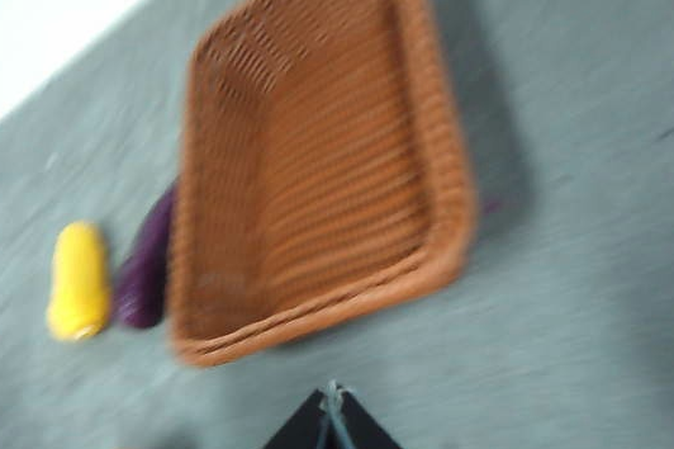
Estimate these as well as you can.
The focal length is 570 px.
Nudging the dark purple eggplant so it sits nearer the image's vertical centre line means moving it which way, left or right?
right

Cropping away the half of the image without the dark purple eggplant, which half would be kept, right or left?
left

